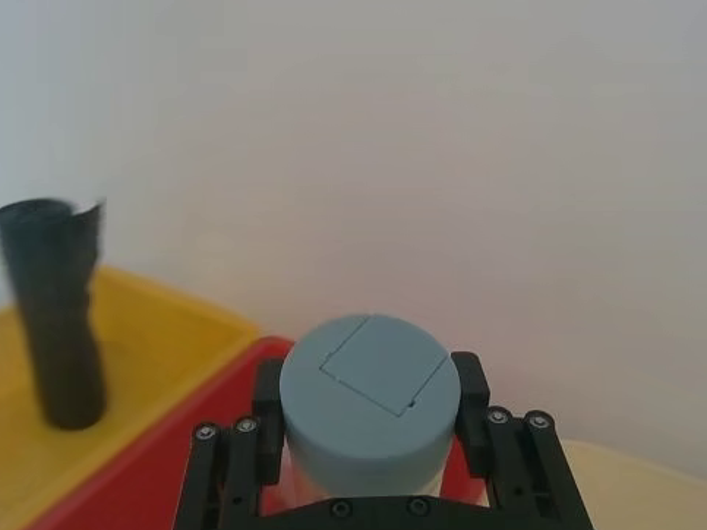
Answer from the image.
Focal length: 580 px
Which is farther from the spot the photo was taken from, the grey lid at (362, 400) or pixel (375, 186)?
Pixel (375, 186)
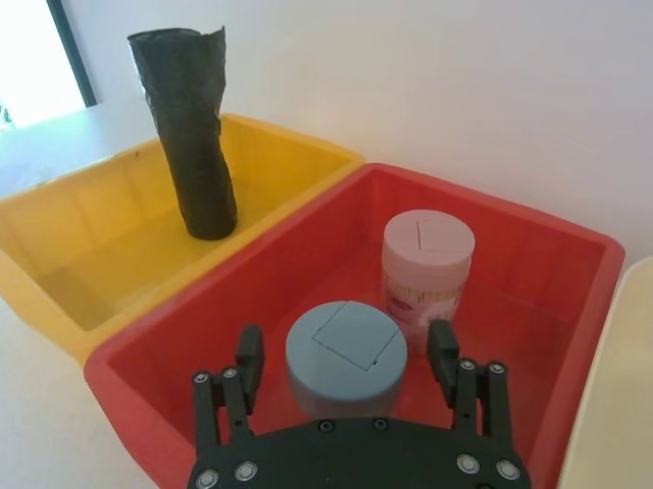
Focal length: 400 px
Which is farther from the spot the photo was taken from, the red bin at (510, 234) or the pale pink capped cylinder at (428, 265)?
The red bin
